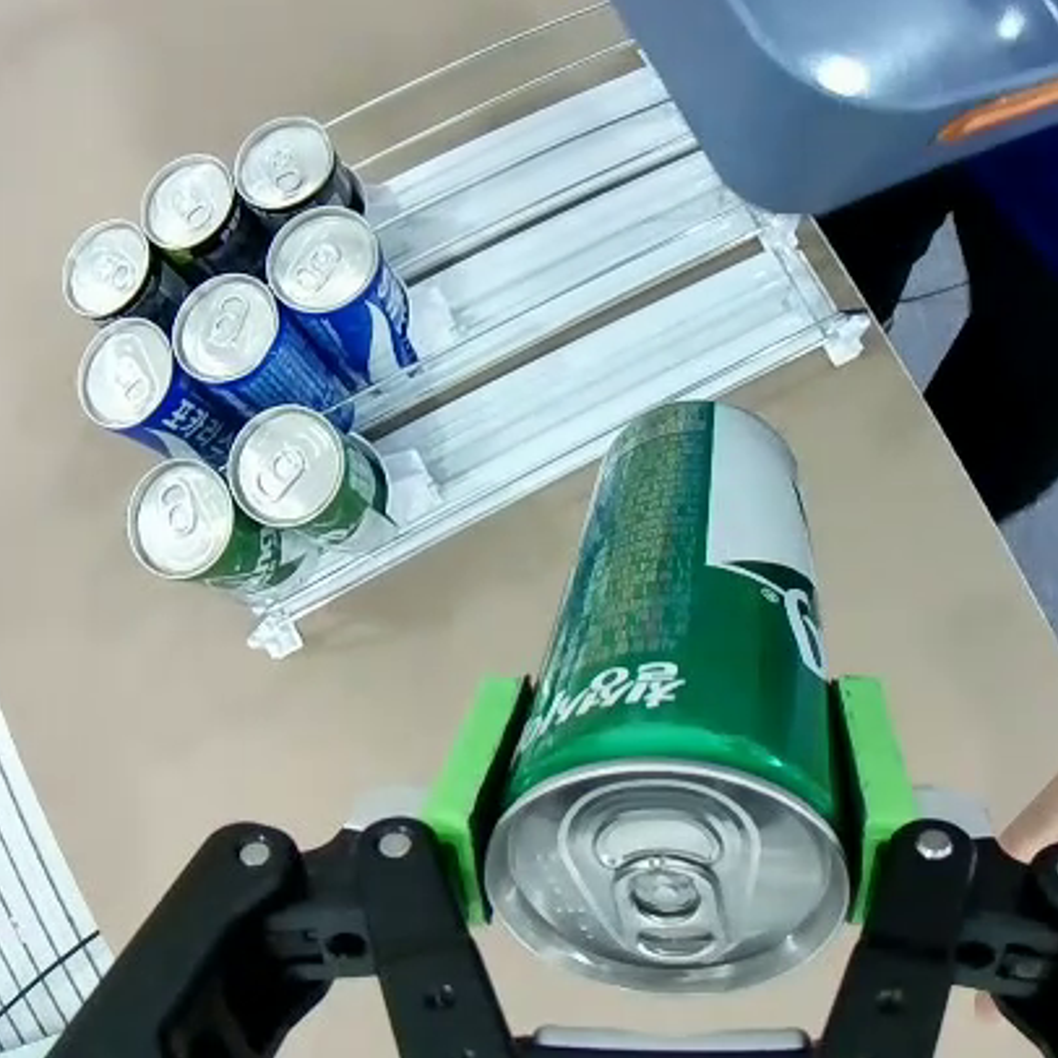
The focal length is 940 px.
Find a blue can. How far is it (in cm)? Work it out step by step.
Pixel: (334, 280)
Opposite edges: (301, 323), (388, 270)
Apparent span = √((388 - 301)² + (323 - 270)²) = 102 px
True span ≈ 4.5 cm
Distance = focal length × true span / apparent span = 940 × 4.5 / 102 = 41.5 cm
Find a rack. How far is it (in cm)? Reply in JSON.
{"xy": [595, 285], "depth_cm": 53.7}
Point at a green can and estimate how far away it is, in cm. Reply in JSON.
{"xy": [188, 535], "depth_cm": 36.2}
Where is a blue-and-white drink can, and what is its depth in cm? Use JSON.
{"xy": [235, 340], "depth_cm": 37.9}
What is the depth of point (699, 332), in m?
0.54
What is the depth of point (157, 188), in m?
0.41
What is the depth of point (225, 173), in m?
0.41
